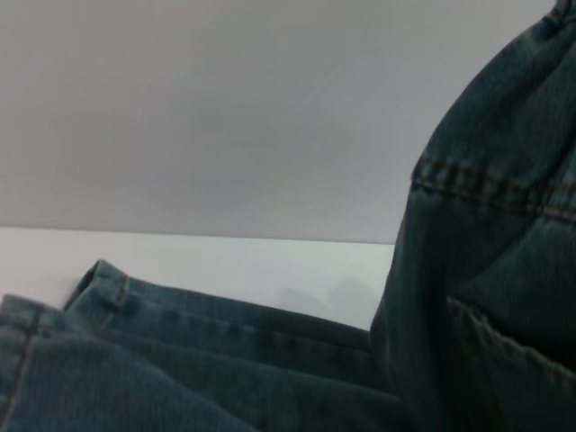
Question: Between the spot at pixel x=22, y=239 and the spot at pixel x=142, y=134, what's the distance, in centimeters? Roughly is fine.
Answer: Looks like 9 centimeters.

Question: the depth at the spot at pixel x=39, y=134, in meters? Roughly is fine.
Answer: 0.30 meters or so.

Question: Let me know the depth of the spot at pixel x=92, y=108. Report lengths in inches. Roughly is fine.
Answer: The depth is 12 inches.

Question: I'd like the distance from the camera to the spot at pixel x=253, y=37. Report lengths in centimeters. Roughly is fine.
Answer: Estimated at 30 centimeters.

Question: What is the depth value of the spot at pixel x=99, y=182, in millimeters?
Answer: Somewhere near 327 millimeters.

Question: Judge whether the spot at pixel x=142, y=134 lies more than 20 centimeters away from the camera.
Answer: Yes

